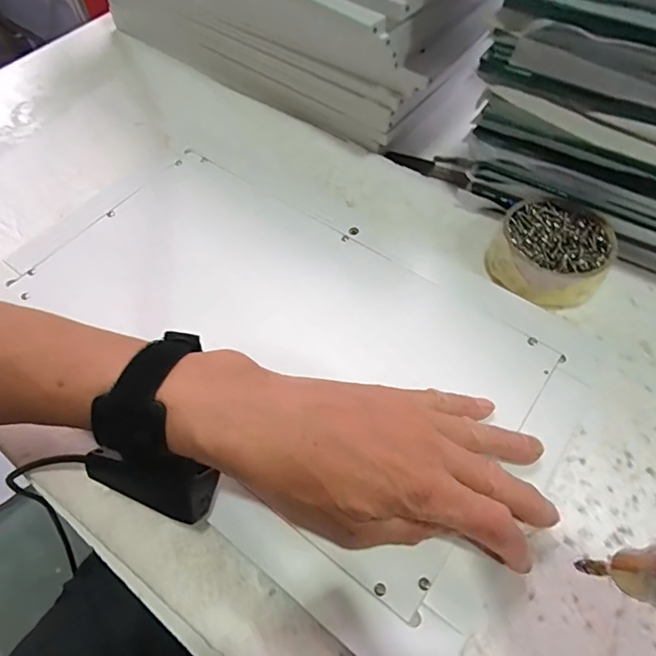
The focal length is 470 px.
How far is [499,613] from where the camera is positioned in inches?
10.27

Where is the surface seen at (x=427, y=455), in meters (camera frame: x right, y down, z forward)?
(0.051, 0.065, 0.240)

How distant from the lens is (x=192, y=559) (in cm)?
28.0

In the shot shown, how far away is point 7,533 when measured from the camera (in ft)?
3.606

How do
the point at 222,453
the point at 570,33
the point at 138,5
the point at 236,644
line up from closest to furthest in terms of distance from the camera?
1. the point at 222,453
2. the point at 236,644
3. the point at 570,33
4. the point at 138,5

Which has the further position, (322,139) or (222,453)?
(322,139)

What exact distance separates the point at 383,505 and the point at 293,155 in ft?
1.192

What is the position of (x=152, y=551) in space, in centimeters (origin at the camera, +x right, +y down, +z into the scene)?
(-10.6, 13.5, 28.4)

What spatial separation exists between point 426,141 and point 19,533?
123.0 centimetres

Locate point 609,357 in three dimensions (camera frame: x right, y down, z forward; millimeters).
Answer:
(204, 21, 342)

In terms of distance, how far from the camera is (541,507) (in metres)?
0.262

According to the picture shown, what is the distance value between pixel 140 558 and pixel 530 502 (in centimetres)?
22.9

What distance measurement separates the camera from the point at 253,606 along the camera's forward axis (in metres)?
0.266

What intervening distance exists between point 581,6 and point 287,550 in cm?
36.8

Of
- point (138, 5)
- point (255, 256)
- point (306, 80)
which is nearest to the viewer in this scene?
point (255, 256)

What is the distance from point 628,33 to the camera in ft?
0.930

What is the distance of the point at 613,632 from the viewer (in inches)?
10.12

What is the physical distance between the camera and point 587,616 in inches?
10.26

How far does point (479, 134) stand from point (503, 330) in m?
0.162

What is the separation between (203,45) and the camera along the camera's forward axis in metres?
0.546

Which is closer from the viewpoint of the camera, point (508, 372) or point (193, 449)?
point (193, 449)

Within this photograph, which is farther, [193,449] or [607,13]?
[607,13]

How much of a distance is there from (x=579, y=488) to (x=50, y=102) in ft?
2.134
